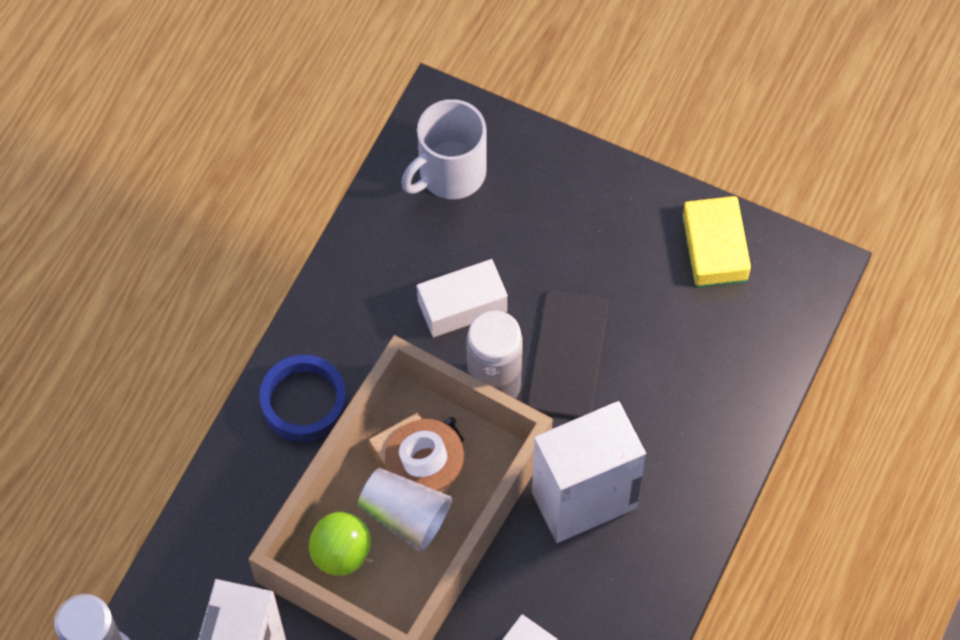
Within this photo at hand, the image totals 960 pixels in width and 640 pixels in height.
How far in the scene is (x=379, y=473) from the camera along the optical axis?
2.570 m

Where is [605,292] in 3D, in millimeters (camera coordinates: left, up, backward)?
(-144, 32, -2741)

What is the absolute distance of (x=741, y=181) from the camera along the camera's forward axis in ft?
12.243

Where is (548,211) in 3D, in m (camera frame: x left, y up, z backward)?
(-0.080, 0.126, -2.785)

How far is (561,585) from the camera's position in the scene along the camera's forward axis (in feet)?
8.511

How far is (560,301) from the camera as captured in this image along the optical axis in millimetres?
2728

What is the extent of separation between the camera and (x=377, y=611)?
8.464 ft

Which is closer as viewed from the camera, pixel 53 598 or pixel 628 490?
pixel 628 490

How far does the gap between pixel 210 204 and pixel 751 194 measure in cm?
84.2

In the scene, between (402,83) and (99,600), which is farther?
(402,83)

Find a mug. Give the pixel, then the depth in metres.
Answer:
[449, 151], 2.815 metres

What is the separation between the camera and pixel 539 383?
268.5cm

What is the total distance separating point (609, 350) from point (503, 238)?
0.610 feet

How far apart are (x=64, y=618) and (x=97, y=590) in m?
1.219

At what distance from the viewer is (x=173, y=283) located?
3662mm

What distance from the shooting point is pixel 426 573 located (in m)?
2.598

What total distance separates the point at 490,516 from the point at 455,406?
177 millimetres
